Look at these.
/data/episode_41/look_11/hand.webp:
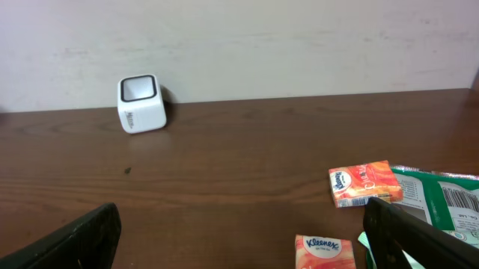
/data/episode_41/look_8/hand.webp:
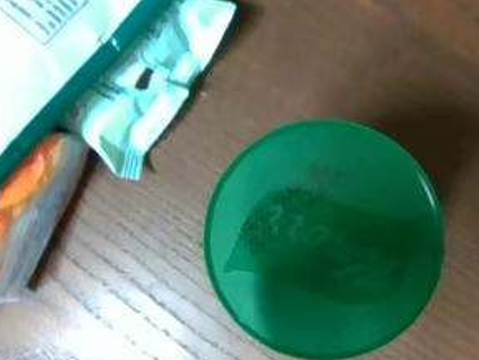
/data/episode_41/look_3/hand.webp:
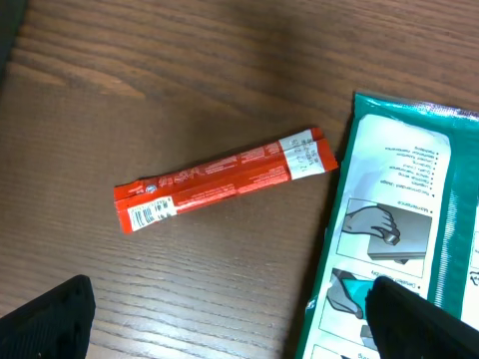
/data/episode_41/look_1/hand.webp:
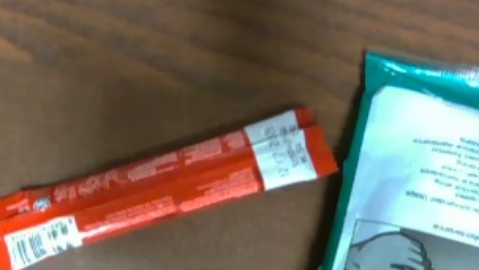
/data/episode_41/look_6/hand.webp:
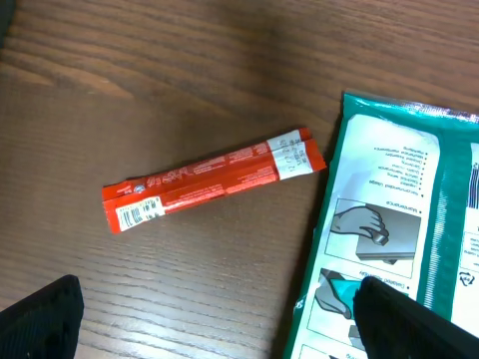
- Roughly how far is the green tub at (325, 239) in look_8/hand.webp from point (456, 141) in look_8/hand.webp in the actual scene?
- 112 mm
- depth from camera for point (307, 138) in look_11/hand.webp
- 451 mm
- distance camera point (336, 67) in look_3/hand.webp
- 250 mm
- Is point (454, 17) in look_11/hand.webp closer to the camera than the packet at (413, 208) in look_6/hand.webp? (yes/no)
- no
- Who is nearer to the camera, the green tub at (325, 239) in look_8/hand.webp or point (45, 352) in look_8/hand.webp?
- the green tub at (325, 239) in look_8/hand.webp
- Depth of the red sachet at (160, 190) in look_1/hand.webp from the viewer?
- 224 mm
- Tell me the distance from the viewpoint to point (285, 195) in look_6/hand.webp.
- 240 mm
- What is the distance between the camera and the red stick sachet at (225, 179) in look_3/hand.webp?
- 225 mm
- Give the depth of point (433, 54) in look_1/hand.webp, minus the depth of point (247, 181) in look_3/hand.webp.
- 43 mm
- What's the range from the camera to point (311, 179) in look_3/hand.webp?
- 240 mm
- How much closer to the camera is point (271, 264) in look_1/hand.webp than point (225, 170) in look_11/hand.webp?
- 153 mm
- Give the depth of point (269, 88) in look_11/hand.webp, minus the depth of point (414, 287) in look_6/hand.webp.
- 409 mm
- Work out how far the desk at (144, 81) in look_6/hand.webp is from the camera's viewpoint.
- 238 mm
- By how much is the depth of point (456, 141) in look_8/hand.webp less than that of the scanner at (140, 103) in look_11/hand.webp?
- 265 mm
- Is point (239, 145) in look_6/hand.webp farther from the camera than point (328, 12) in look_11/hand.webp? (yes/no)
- no
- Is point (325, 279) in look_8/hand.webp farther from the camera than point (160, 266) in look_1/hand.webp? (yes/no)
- no
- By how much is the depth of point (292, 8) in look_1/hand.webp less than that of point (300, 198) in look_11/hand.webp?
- 63 mm
